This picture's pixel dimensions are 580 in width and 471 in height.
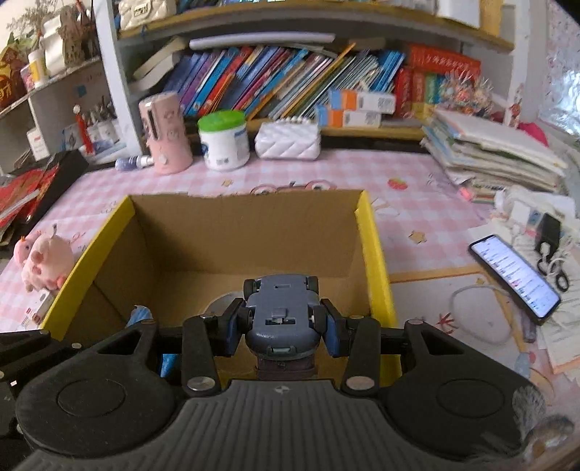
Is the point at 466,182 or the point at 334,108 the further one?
the point at 334,108

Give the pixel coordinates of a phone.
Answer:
[514, 275]

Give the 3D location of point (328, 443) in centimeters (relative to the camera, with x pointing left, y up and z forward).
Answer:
(-0.9, -3.8, 4.0)

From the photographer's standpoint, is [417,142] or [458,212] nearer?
[458,212]

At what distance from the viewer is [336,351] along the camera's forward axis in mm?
94

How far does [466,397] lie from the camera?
0.146ft

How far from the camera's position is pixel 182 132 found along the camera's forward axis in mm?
501

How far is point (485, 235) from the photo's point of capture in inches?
13.38

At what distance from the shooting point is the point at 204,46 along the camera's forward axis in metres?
0.459

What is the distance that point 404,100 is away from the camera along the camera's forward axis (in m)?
0.552

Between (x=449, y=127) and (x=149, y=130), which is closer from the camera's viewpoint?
(x=449, y=127)

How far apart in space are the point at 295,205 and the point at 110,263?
0.187 meters

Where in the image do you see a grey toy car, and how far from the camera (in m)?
(281, 311), 0.116 m

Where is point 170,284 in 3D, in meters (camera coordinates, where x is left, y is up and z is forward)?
(0.136, -0.053, 0.315)

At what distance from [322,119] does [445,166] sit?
282 mm

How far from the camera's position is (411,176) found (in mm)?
474

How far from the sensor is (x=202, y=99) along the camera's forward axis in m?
0.576

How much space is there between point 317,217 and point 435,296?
174 millimetres

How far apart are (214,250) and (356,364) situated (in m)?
0.249
